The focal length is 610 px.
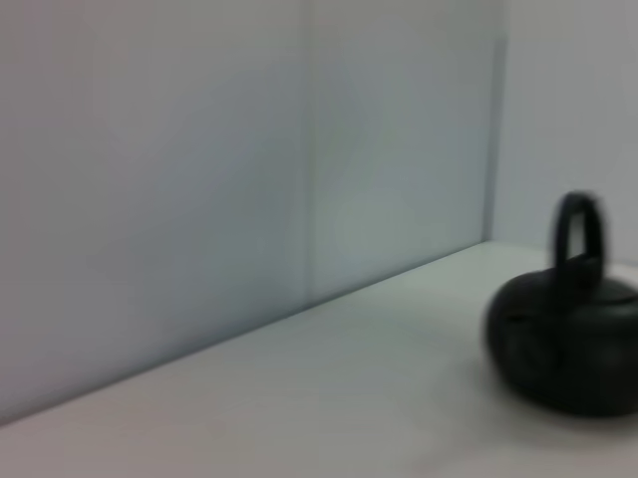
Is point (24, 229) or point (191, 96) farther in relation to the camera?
point (191, 96)

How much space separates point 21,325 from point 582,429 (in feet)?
1.286

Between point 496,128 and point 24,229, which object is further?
point 496,128

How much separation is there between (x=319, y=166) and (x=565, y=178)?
1.331 ft

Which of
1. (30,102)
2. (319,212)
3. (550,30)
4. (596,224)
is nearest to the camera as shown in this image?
(30,102)

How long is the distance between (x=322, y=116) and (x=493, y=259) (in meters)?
0.361

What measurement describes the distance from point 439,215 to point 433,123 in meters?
0.127

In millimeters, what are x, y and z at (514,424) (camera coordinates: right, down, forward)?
(139, 126, 422)

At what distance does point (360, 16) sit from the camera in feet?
2.051

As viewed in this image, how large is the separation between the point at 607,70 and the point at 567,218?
1.540 ft

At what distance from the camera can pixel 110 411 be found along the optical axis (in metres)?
0.432

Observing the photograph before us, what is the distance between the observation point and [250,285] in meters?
0.581

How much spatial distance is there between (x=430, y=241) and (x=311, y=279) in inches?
9.18

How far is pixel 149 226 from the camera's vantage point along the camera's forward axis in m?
0.485

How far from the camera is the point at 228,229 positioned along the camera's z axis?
547 mm

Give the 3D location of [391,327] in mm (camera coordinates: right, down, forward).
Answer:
(77, 84, 591)

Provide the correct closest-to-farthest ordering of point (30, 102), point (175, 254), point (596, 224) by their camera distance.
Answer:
point (30, 102), point (596, 224), point (175, 254)

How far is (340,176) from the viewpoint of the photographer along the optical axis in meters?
0.649

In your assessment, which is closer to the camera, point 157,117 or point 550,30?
point 157,117

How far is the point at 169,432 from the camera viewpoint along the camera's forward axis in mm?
407

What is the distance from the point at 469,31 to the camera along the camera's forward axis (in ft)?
2.580

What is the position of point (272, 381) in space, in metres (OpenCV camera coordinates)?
(-0.031, 0.110, 0.477)

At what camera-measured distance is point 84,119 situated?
0.431 metres
